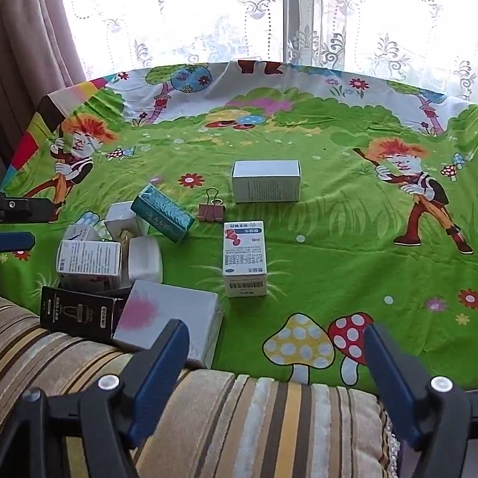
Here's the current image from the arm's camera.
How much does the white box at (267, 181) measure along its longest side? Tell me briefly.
close to 3.3 inches
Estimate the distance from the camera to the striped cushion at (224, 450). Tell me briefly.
5.5 inches, roughly.
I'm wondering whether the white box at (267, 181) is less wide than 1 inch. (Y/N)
N
